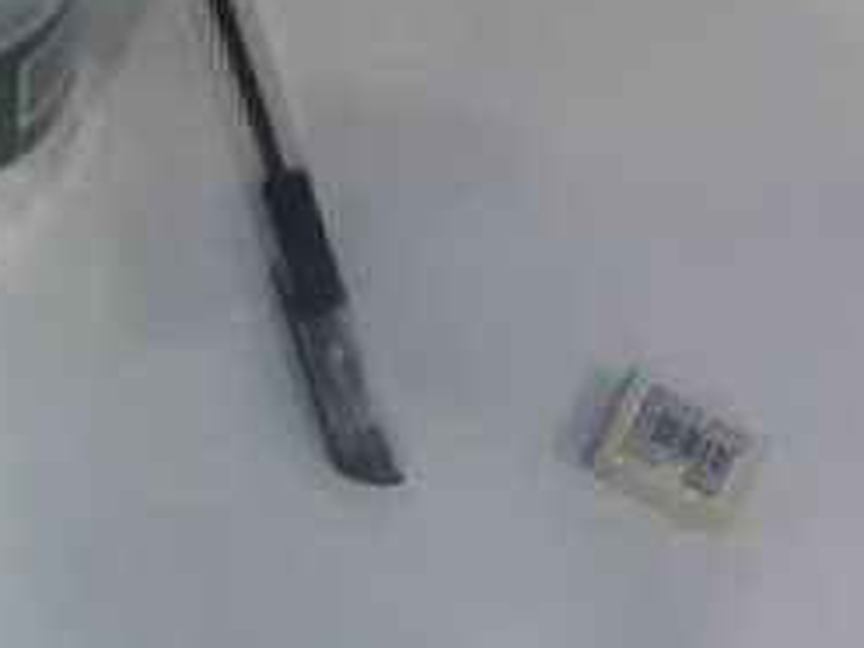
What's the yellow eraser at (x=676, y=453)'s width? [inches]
1.3 inches.
